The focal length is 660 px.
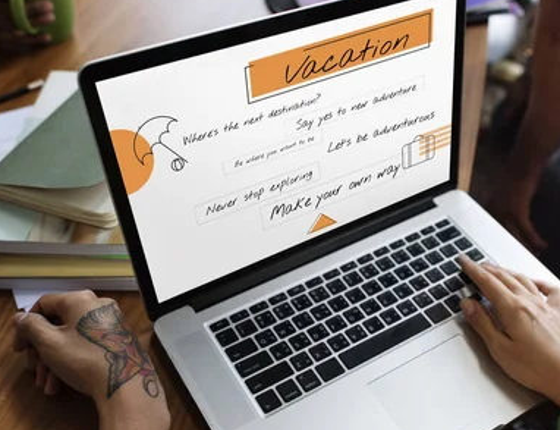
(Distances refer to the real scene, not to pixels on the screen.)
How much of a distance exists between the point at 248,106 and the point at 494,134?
1419 millimetres

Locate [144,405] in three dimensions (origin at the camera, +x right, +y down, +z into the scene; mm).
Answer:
(-122, 172, 599)

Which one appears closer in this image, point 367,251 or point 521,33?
point 367,251

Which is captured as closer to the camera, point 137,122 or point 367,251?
point 137,122

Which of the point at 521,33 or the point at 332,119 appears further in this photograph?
the point at 521,33

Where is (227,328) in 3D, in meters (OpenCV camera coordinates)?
(-0.05, 0.11, 0.67)

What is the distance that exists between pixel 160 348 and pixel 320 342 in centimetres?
16

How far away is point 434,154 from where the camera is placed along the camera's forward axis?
2.57 ft

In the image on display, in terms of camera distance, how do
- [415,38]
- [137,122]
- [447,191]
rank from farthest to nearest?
[447,191] → [415,38] → [137,122]

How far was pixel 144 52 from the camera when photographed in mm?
563

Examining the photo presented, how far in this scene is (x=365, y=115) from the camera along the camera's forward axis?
0.71 meters

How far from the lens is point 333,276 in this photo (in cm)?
73

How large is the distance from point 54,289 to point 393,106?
42 centimetres

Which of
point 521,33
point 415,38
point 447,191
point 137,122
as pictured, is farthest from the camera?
point 521,33

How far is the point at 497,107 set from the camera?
192cm

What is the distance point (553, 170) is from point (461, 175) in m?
0.61

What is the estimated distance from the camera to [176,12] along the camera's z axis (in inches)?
44.3

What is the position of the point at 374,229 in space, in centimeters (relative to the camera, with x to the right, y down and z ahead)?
(11, 2, 77)

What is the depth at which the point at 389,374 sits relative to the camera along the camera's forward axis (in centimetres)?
64

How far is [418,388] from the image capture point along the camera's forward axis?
0.63 m

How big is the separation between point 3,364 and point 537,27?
980 millimetres

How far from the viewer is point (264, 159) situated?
67 centimetres

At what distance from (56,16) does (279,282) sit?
23.4 inches
